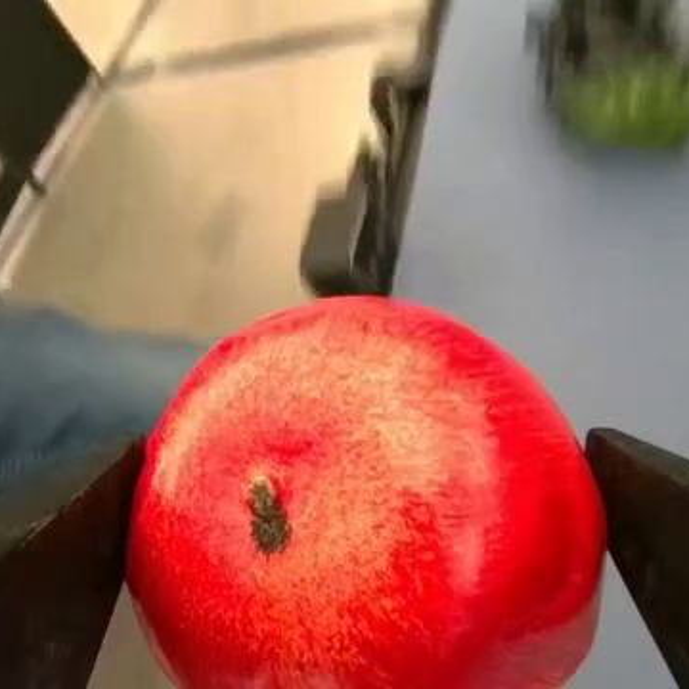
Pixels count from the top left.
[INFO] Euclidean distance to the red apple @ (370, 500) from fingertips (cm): 3
